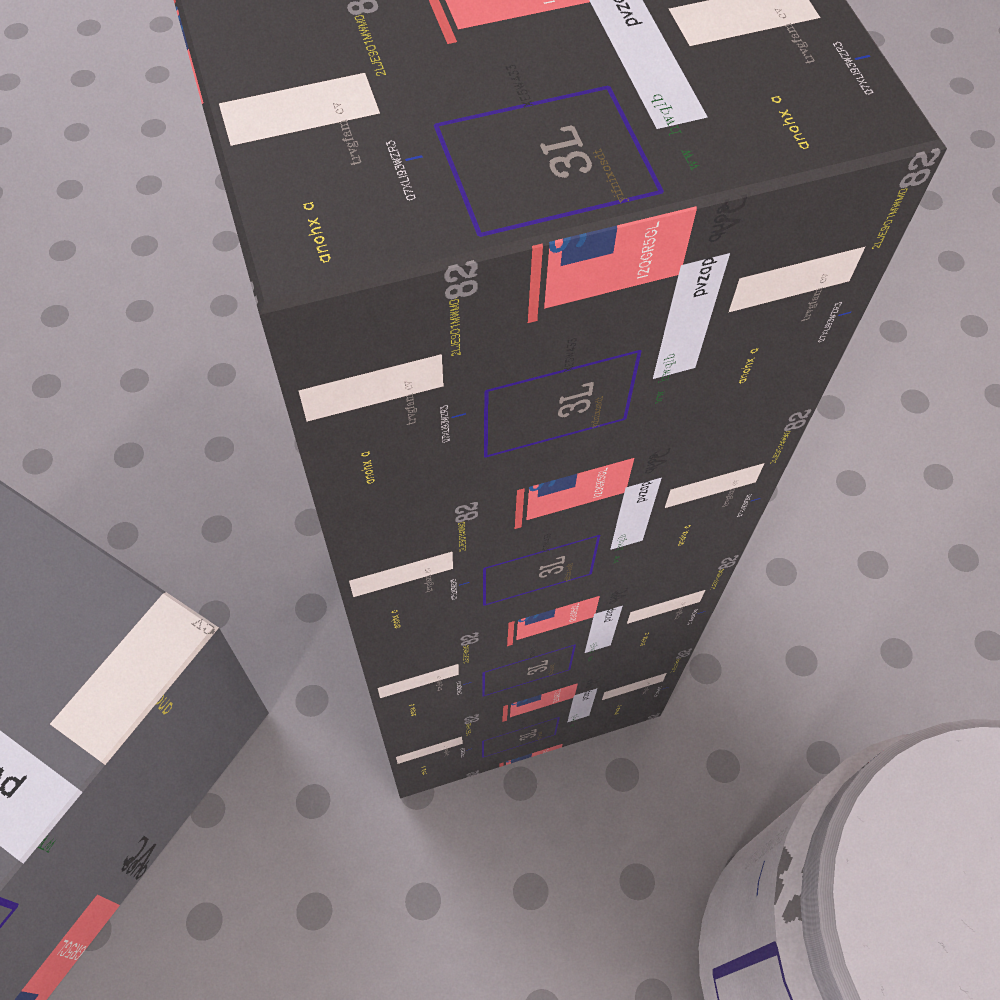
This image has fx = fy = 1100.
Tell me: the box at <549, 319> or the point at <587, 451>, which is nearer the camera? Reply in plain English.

The box at <549, 319> sits closer.

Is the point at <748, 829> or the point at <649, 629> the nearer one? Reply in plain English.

The point at <649, 629>, it seems.

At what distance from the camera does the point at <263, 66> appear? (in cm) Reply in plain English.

I'd say 12 centimeters.

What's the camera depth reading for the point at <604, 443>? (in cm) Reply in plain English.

Around 15 centimeters.

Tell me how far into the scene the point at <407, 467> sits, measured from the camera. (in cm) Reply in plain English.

About 14 centimeters.

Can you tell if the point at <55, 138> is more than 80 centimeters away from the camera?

no

